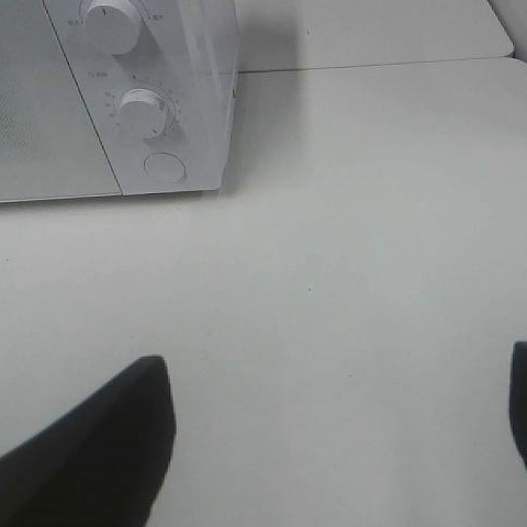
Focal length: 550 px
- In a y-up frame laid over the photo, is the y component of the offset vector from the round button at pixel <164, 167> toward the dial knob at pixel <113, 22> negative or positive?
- positive
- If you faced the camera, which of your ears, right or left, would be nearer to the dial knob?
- right
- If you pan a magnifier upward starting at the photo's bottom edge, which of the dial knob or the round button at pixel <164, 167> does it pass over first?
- the round button
